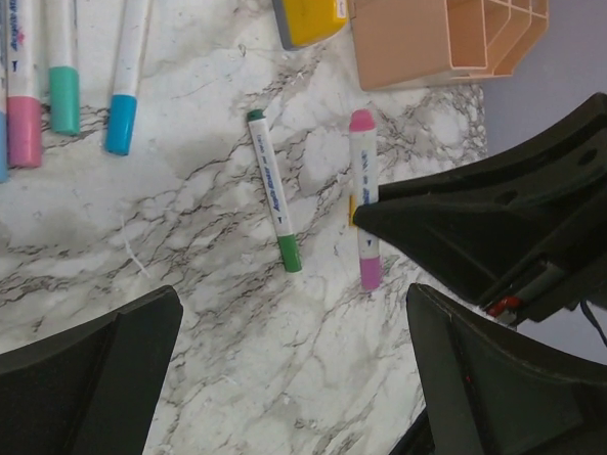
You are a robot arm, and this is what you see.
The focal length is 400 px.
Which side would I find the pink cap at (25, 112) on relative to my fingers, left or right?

left

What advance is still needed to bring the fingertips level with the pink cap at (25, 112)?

3.1 inches

